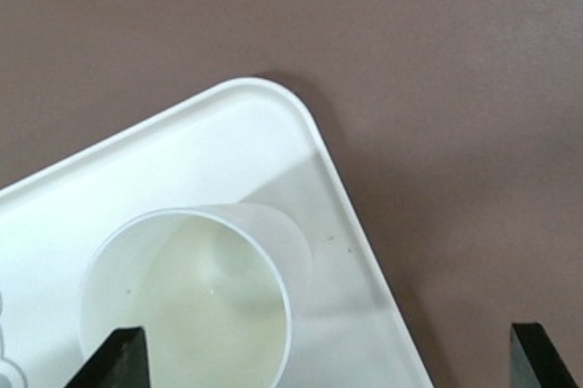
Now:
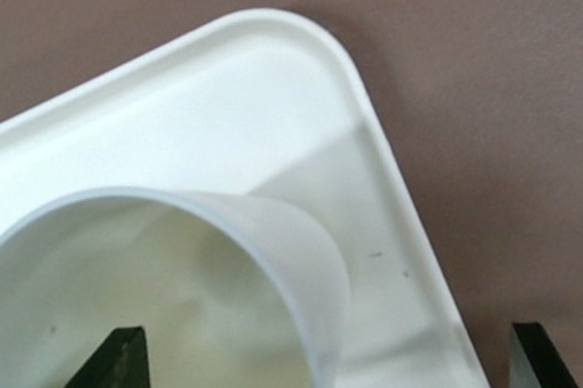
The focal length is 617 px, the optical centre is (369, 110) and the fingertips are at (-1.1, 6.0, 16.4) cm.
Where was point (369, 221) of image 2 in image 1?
[324, 216]
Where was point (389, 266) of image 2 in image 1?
[339, 246]
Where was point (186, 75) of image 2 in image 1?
[193, 122]
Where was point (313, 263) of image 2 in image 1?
[287, 246]
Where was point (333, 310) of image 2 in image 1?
[301, 279]
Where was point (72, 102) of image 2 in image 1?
[114, 144]
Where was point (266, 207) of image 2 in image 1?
[254, 210]
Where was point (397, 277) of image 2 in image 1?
[344, 253]
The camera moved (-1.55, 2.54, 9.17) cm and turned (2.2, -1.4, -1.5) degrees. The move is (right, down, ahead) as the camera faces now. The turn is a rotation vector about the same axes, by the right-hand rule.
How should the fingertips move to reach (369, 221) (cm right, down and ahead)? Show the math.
Same point in image 1: (324, 216)
Lens distortion: small
Corrected for the turn = (324, 216) rotated by (-2.2, 1.4, 1.5) degrees = (336, 239)
Shift in x = 336 − 369 = -33 px
Pixels from centre = 336 − 369 = -33 px
Depth = (focal length × move right − pixels from centre × move ahead) / shift = (617 × (-1.55) − (-33) × 9.17) / (-33) = (-956.35 − (-302.61)) / (-33) = -653.74 / (-33) = 19.8 cm
Right of the camera = (x − centre x) × depth / focal length = (369 − 369) × 19.8 / 617 = 0.0 cm
Down from the camera = (y − centre y) × depth / focal length = (221 − 110) × 19.8 / 617 = 3.6 cm
Offset = (right, down, depth) − fingertips = (0.0, 3.6, 19.8) − (-1.1, 6.0, 16.4) = (1.1, -2.4, 3.4) cm
If I closed now, would that point be between the fingertips? no
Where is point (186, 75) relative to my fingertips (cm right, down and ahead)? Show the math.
Same point in image 1: (193, 122)
Lens distortion: small
Corrected for the turn = (193, 122) rotated by (-2.2, 1.4, 1.5) degrees = (208, 141)
Shift in y = 141 − 75 = 66 px
Pixels from centre = 141 − 110 = 31 px
Depth = (focal length × move down − pixels from centre × move ahead) / shift = (617 × 2.54 − 31 × 9.17) / 66 = (1567.18 − 284.27) / 66 = 1282.91 / 66 = 19.4 cm
Right of the camera = (x − centre x) × depth / focal length = (186 − 369) × 19.4 / 617 = -5.8 cm
Down from the camera = (y − centre y) × depth / focal length = (75 − 110) × 19.4 / 617 = -1.1 cm
Offset = (right, down, depth) − fingertips = (-5.8, -1.1, 19.4) − (-1.1, 6.0, 16.4) = (-4.7, -7.1, 3.0) cm
If I closed now, would that point be between the fingertips? no
